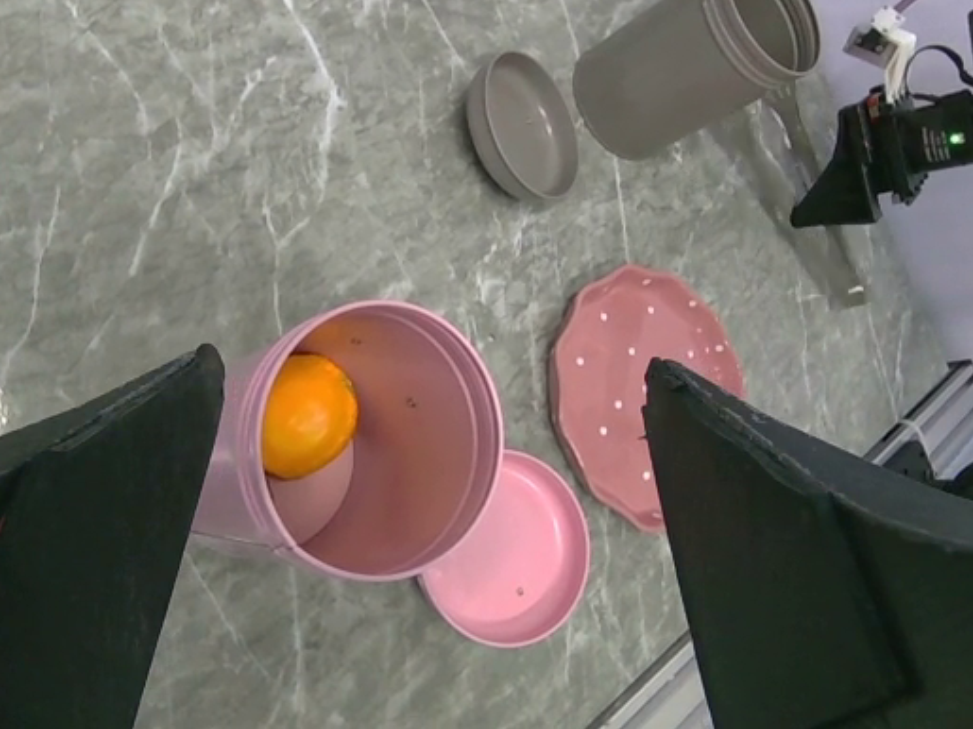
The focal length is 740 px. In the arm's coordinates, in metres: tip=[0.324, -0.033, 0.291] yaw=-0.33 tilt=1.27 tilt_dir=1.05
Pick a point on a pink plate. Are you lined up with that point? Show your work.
Pink plate: pixel (637, 316)
Going straight down, the gripper lands at: (253, 437)
Gap right in the picture: about 0.328 m
Gap up in the picture: about 0.135 m
Picture right, in the arm's axes = (cos(yaw), sin(yaw)) = (cos(-0.33), sin(-0.33)) = (0.946, -0.324)
Picture up, in the arm's axes = (-sin(yaw), cos(yaw)) = (0.324, 0.946)
Move = gap right * picture right + gap up * picture up = 0.328 * (0.946, -0.324) + 0.135 * (0.324, 0.946) = (0.354, 0.021) m
New position = tip + move = (0.324, -0.033) + (0.354, 0.021) = (0.678, -0.012) m
Distance to move = sqrt(0.354^2 + 0.021^2) = 0.355 m
Lined up (within 0.02 m)? 0.355 >= 0.02, so no
